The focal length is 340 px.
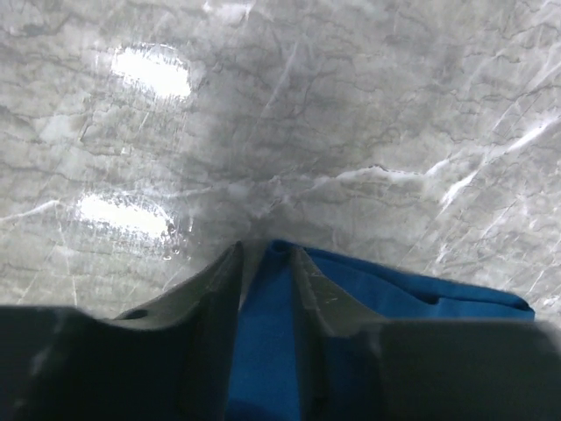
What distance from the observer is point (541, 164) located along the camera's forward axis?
16.1cm

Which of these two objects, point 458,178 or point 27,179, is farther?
point 458,178

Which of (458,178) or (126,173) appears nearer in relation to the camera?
(126,173)

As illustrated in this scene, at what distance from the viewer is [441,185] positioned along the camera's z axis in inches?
6.20

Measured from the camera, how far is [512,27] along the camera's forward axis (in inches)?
5.47

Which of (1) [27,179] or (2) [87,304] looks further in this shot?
(2) [87,304]

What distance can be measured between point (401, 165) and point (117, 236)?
12.6 centimetres

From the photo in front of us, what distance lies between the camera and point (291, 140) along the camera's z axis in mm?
141

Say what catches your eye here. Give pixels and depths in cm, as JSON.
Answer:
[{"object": "blue cloth", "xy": [267, 343], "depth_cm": 17.1}]

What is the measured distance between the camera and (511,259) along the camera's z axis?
177 mm

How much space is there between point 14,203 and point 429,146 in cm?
17.3

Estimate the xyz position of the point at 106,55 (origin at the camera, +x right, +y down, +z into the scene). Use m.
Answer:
(-0.062, -0.056, 0.122)

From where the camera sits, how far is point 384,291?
0.169 meters

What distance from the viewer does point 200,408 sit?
7.8 centimetres

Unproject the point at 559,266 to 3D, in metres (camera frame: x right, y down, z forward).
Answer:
(0.152, 0.029, 0.184)

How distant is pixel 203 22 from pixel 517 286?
7.88 inches

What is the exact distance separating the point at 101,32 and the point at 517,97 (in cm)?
17.1

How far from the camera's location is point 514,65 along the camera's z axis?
0.473 ft
